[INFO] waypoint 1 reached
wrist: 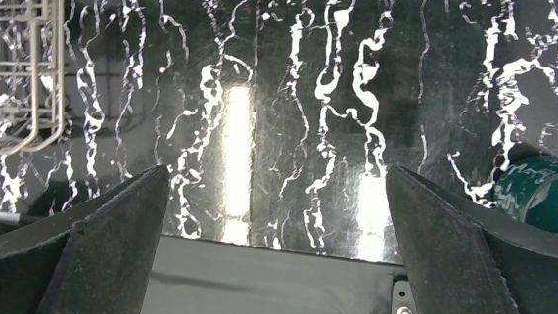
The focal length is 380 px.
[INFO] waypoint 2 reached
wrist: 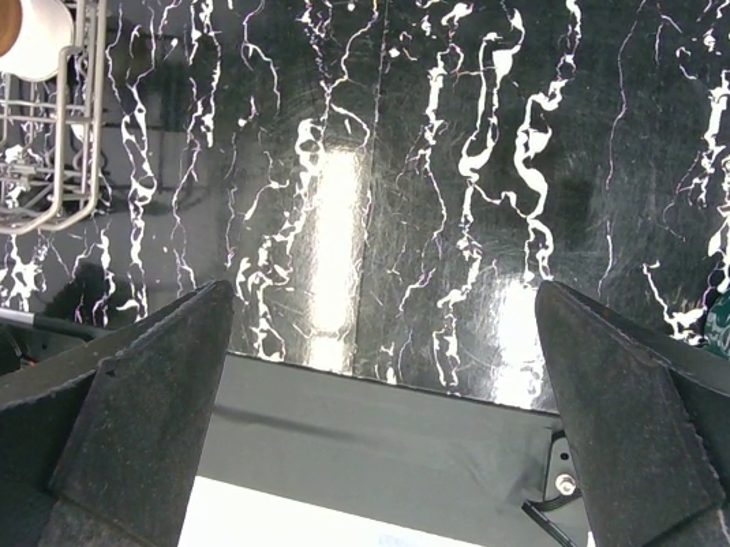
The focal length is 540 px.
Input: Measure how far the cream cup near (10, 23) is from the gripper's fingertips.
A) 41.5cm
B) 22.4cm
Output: A
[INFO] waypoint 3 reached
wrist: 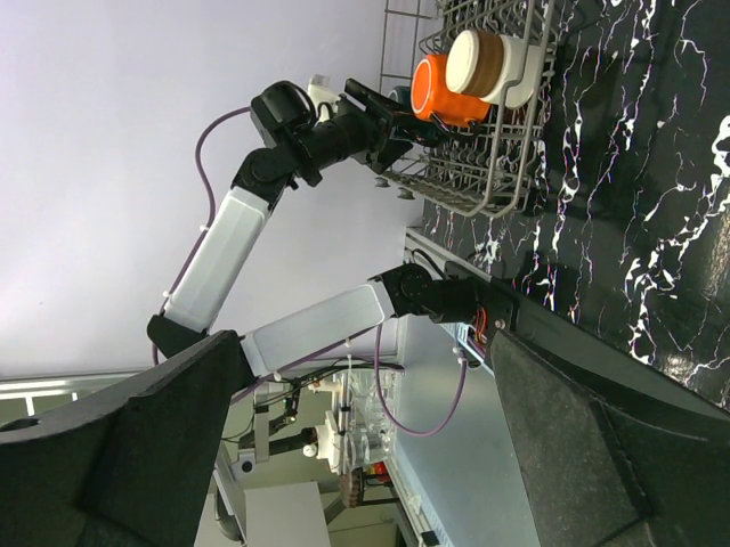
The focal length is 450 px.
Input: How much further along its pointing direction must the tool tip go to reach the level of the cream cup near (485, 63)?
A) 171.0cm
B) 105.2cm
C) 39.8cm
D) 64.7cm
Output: C
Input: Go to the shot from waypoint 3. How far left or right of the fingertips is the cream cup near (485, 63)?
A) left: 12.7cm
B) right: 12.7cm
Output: B
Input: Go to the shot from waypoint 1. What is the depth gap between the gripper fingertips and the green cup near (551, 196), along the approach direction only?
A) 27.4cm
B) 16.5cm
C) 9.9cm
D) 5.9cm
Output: C
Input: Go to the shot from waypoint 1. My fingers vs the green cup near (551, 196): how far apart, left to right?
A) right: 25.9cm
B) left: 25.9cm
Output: A
